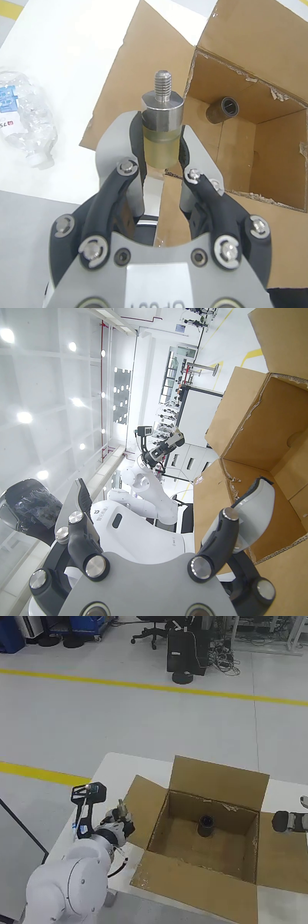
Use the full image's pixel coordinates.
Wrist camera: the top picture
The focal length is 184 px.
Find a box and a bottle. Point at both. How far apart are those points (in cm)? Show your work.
Box: pixel (277, 160), depth ~ 43.2 cm
Bottle: pixel (22, 118), depth ~ 31.4 cm
Gap in the image plane ~ 53.1 cm
Depth gap = 43.2 - 31.4 = 11.8 cm
Total distance = sqrt(gap in the image plane**2 + depth gap**2) = sqrt(53.1**2 + 11.8**2) = 54.4 cm
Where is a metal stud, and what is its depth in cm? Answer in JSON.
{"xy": [162, 110], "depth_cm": 11.4}
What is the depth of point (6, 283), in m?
0.725
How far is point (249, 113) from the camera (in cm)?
48.6
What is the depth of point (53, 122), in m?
0.371
